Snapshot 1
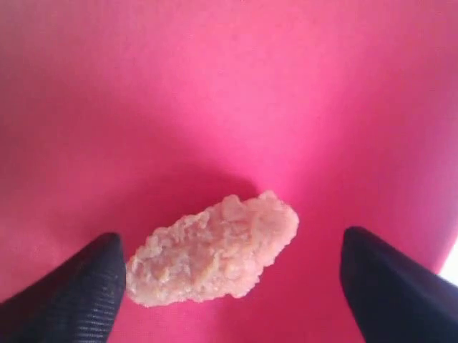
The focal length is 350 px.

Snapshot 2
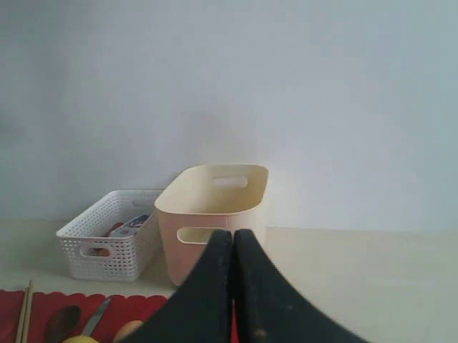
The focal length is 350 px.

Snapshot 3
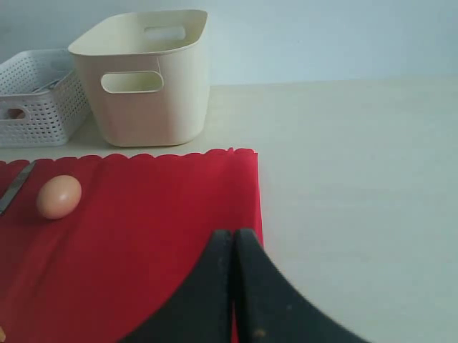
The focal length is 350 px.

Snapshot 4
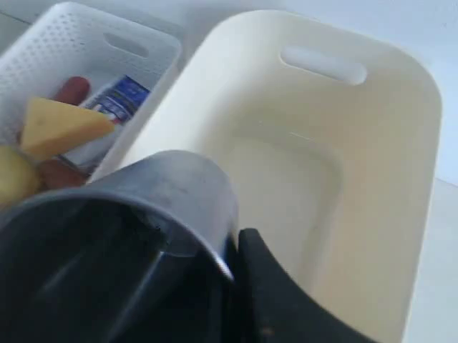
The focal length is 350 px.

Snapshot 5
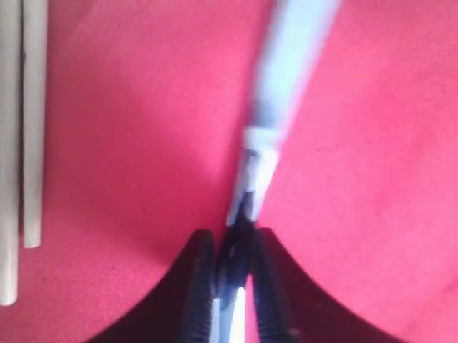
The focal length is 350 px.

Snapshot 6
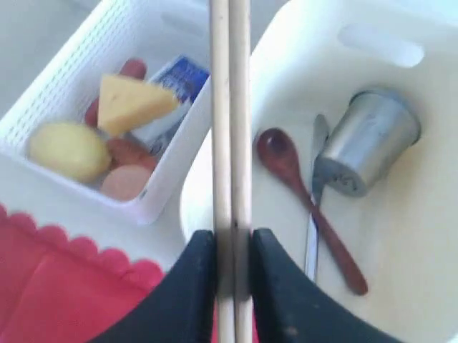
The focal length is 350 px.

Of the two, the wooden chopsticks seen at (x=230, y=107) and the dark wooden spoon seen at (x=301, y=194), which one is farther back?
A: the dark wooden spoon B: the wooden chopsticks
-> A
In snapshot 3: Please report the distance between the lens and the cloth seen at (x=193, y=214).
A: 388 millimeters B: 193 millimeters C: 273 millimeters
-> A
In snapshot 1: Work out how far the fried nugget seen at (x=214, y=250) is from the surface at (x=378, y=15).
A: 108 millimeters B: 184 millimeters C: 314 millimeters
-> A
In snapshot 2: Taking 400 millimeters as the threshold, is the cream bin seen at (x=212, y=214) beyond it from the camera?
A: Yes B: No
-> A
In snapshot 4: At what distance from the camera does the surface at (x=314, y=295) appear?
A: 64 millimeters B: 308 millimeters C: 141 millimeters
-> B
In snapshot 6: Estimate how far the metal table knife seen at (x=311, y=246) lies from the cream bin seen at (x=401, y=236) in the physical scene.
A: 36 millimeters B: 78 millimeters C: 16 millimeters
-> B
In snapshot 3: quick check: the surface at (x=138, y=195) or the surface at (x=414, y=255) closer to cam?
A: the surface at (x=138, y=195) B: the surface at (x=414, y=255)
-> B
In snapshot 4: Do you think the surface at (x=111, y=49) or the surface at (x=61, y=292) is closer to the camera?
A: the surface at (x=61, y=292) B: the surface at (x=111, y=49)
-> A
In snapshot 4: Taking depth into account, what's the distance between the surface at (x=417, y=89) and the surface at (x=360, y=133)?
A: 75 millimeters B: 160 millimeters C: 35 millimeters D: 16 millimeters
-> A
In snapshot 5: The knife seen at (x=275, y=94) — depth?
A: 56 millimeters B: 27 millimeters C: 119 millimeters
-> C
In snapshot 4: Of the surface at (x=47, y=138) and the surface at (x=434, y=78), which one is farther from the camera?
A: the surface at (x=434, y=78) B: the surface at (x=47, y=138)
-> B
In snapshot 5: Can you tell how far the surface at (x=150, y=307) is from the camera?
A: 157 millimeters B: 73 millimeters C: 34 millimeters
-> B
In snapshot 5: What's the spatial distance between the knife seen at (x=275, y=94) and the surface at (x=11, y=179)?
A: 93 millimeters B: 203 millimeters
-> A
